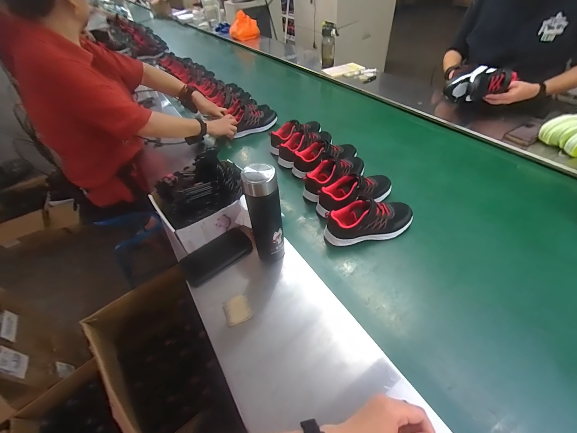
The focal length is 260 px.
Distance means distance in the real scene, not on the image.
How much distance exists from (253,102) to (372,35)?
5.499 ft

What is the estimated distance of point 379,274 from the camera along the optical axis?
57.6 centimetres

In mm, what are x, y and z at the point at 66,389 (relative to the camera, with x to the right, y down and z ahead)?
(-783, 611, 918)

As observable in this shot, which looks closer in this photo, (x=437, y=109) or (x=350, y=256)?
(x=350, y=256)

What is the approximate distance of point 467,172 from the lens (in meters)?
0.75

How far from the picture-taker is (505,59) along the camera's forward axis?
95.7 cm

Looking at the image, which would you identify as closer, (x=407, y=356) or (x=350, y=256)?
(x=407, y=356)

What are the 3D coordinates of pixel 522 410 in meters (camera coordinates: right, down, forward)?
(0.352, 0.292, 0.392)

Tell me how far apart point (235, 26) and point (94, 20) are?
94.7 cm

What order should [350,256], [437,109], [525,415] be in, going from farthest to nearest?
[437,109] → [350,256] → [525,415]

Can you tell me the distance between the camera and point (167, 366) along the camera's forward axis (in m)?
0.85

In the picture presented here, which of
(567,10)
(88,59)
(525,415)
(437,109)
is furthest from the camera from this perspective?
(437,109)

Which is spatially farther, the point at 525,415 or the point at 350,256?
the point at 350,256

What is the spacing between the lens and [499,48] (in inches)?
37.57

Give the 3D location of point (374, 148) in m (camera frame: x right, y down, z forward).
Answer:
(0.287, -0.229, 0.874)

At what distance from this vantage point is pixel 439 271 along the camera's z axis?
559 millimetres

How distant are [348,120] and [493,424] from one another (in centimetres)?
105.8

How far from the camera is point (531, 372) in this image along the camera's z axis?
41.3 centimetres

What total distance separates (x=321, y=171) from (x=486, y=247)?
0.43m

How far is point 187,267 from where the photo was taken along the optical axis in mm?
895

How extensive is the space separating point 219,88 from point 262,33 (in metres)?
1.51

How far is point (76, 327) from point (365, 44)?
2651 mm

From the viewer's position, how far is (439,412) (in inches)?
15.88
